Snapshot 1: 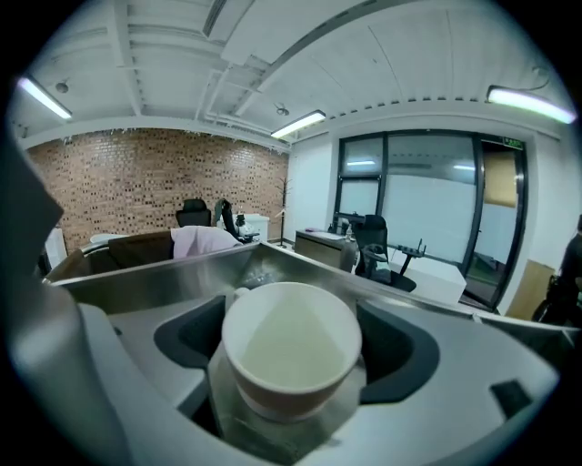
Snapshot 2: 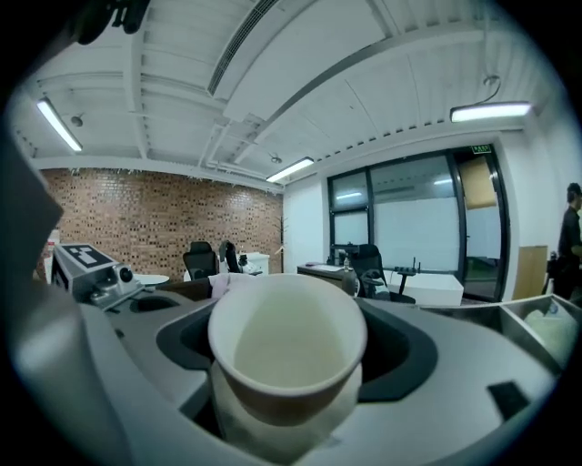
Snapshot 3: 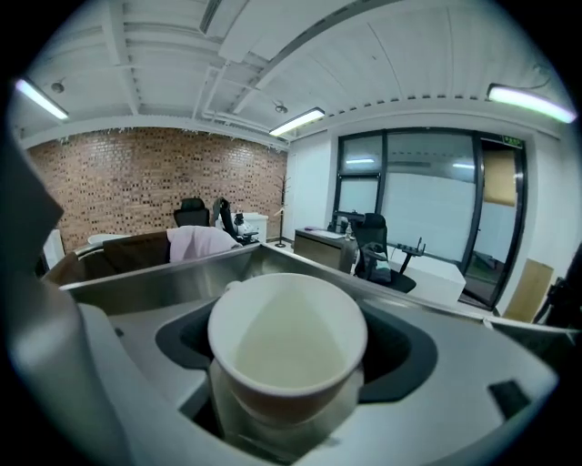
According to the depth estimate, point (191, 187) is 240 cm from the camera.
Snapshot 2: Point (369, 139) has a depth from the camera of 213 cm.
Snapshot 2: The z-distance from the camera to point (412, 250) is 201 cm.
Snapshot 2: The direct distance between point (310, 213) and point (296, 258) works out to 124 cm.
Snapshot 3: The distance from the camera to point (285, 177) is 370 cm.
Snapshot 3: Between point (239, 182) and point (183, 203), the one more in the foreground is point (183, 203).
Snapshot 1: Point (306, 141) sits 307 cm from the camera.
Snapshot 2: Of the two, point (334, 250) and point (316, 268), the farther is point (334, 250).
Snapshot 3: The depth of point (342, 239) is 163 cm.
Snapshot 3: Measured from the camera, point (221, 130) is 233 cm away.
